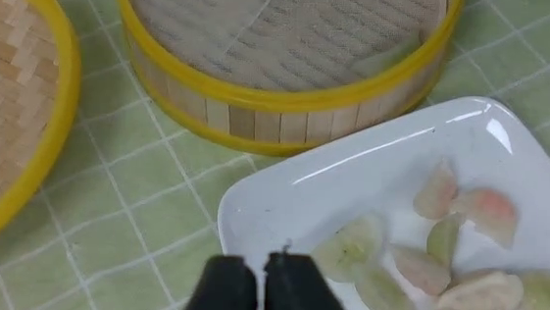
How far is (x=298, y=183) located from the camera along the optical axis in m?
0.614

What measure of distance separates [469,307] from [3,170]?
30.7 centimetres

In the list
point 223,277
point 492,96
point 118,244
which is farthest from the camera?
point 492,96

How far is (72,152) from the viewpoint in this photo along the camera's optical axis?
63.6cm

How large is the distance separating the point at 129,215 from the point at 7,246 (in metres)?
0.084

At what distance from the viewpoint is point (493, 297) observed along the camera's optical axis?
562mm

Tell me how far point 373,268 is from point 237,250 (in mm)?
88

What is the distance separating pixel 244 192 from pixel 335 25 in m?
0.160

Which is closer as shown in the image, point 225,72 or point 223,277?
point 223,277

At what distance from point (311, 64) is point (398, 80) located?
77 mm

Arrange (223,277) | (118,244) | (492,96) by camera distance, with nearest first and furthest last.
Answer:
(223,277), (118,244), (492,96)

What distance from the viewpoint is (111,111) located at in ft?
2.146

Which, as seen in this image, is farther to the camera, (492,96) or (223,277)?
(492,96)

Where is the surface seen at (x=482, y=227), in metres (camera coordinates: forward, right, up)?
(0.604, 0.139, -0.048)

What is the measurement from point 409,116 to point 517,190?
0.089 meters

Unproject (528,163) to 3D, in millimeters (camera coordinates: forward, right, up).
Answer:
(623, 176, -5)

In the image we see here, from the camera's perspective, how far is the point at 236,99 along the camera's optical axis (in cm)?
58.5

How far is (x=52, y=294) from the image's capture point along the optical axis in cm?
58.1

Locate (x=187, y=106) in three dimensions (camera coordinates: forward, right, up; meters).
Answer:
(0.620, -0.061, 0.034)

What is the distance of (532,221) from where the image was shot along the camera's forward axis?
610mm

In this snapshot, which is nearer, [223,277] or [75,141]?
[223,277]

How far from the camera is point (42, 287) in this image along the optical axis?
0.584 meters

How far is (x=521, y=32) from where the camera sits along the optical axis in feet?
2.301
